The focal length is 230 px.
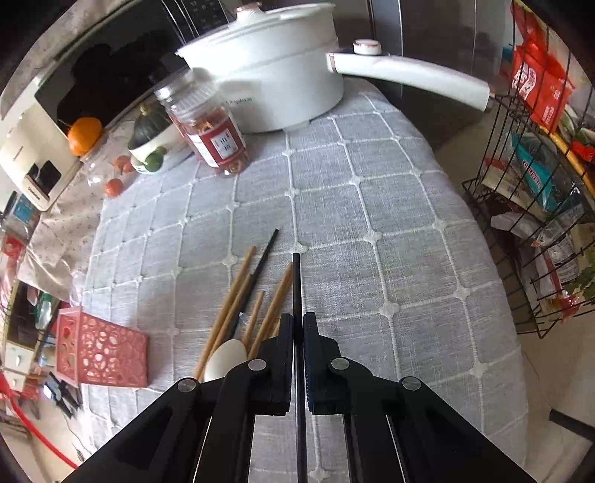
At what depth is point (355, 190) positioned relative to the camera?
23.0 cm

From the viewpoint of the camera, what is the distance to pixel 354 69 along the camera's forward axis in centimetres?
20.3

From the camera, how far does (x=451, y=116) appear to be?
498 millimetres

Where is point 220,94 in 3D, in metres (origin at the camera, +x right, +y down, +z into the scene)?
(-0.086, -0.183, 0.191)

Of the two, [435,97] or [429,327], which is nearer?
[429,327]

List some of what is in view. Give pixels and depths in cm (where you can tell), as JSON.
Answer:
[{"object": "single black chopstick", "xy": [296, 282]}, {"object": "white spoon", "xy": [224, 360], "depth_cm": 17.1}, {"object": "red-labelled jar", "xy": [208, 126], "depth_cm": 20.7}, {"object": "white pot", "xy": [275, 71], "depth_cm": 19.8}, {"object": "pink perforated basket", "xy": [100, 351]}]

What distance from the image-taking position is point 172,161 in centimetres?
30.9

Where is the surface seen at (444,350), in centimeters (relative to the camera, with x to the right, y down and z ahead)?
(11.9, 7.3, 15.0)

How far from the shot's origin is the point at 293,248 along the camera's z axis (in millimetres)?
220

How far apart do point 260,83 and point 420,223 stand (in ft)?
0.794

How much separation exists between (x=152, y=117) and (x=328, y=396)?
425mm

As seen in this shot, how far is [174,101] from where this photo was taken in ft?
0.649

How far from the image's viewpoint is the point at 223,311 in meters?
0.205

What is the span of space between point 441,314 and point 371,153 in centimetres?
19.7

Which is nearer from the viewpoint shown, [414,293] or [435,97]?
[414,293]

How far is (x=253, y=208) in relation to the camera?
251 millimetres

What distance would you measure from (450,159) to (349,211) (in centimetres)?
61.8

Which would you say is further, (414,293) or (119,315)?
(119,315)
